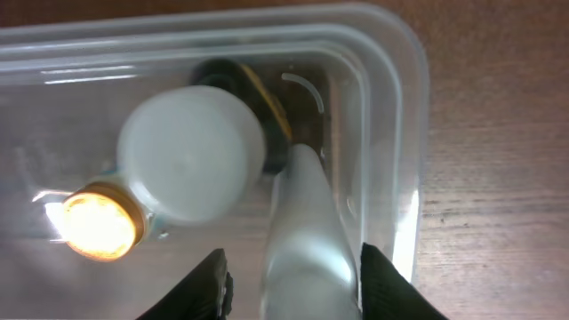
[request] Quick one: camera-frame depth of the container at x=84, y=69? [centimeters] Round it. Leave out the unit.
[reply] 17
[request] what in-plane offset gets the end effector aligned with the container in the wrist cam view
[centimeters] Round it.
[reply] 12 to the left and 5 up
